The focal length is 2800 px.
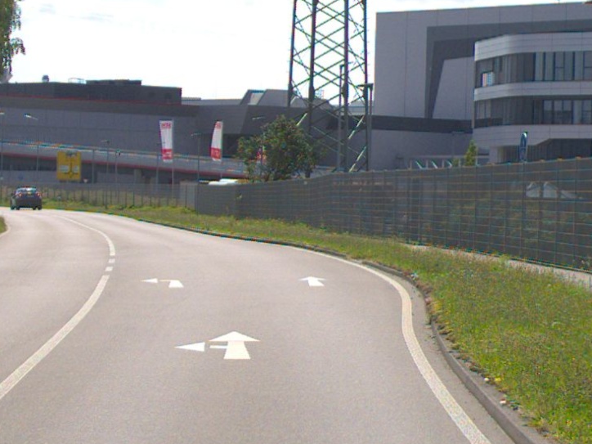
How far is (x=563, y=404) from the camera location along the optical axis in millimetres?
18001

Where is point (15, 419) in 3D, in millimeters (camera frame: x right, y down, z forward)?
(-1889, 1320, 18873)

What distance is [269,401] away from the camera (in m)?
20.3

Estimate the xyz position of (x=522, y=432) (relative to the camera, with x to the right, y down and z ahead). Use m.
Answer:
(1.43, 1.32, 17.74)

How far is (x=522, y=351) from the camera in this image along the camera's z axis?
22.9 metres

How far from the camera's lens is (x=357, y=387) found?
21628 mm

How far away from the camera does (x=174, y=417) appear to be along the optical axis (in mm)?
18885

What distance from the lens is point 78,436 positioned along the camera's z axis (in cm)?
1746

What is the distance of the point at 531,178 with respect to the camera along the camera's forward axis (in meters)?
63.0

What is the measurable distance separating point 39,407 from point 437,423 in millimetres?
2998

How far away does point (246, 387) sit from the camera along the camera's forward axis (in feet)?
70.0

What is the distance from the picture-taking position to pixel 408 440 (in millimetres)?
17529

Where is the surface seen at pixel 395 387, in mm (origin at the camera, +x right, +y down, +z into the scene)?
(762, 1269, 21570)
